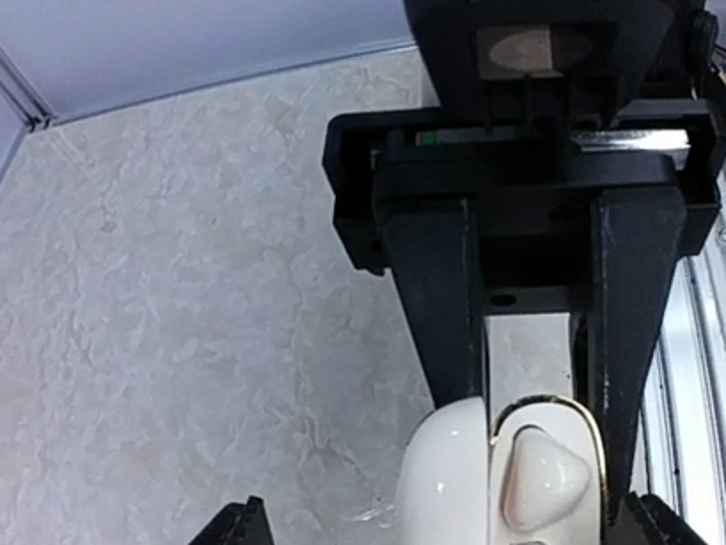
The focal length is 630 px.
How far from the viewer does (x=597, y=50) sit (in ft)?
0.263

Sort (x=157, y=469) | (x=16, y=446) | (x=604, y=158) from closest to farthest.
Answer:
(x=604, y=158)
(x=157, y=469)
(x=16, y=446)

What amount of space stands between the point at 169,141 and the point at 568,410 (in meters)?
0.601

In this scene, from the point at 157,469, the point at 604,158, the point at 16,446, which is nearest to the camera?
the point at 604,158

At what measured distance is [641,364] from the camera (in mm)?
118

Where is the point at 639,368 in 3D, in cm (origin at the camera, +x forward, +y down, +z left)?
(11.7, 2.0, -5.5)

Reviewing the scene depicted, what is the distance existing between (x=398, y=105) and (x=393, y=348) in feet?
0.780

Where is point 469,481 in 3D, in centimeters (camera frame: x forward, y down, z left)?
(9.9, 3.5, -1.7)

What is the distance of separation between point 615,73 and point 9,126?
2.925 ft

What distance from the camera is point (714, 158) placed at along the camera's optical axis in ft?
0.448

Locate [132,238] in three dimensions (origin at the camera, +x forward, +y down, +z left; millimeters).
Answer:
(573, -29, 221)

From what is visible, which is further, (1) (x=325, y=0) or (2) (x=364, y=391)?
(1) (x=325, y=0)

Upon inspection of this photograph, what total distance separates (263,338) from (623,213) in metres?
0.373

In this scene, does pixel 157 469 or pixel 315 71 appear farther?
pixel 315 71

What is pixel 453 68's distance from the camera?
8.8 cm

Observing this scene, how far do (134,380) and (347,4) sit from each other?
44.4 centimetres

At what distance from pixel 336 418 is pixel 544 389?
0.138 m

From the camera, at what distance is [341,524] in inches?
14.84

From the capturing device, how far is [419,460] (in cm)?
10.4

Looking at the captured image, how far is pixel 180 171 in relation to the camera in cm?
60.1

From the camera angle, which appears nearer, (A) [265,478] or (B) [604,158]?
(B) [604,158]

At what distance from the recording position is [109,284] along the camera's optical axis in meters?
0.551

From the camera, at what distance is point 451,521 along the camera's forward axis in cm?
9.7
